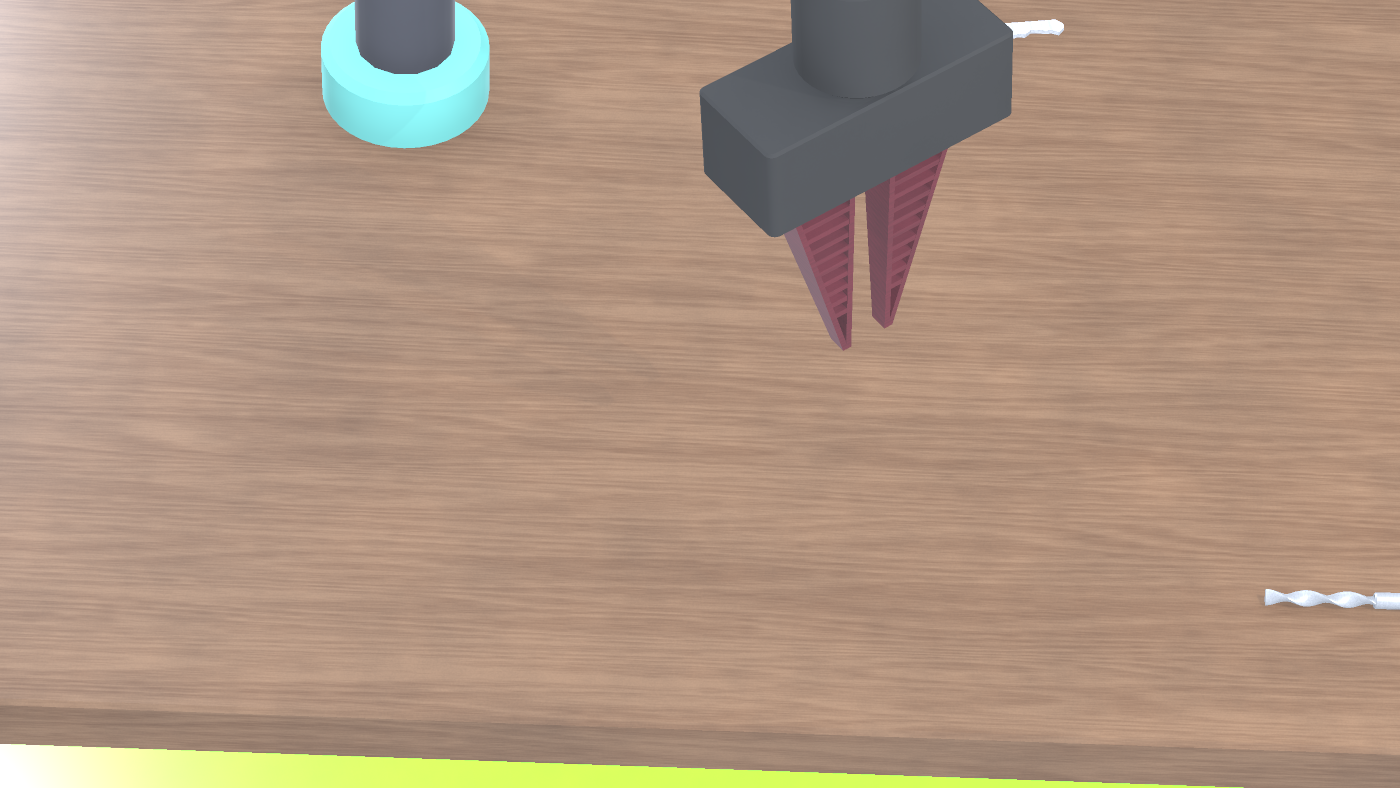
The picture puts the spot at x=718, y=569 at a depth of 1.64 m.
In terms of distance to the camera, between the spot at x=354, y=61 and the spot at x=938, y=140 the larger belongs to the spot at x=354, y=61.
The segment joining the spot at x=148, y=762 and the spot at x=718, y=569 has a length of 0.77 m.
The distance between the lens and the spot at x=958, y=155 is 1.81 m.
The camera sees the spot at x=1140, y=569 at a depth of 1.65 m.
